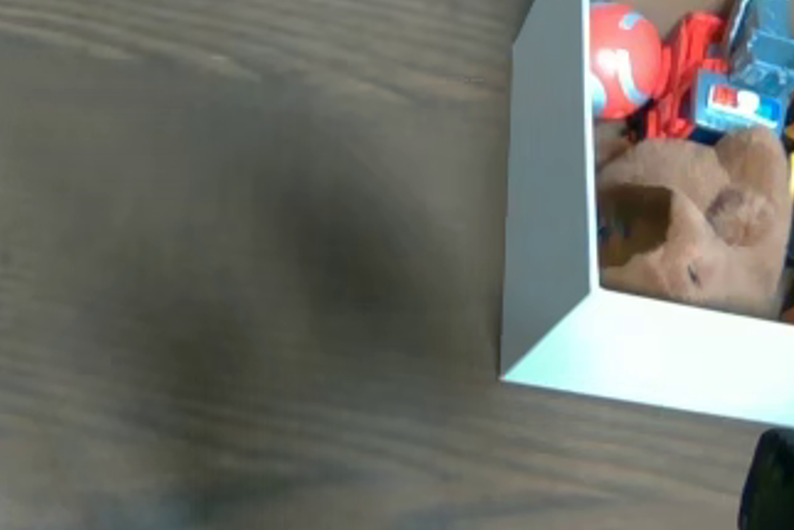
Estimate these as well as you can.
**How far apart are the jaw tips and the brown plush toy, in inches? Answer in JSON.**
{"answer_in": 9.7}

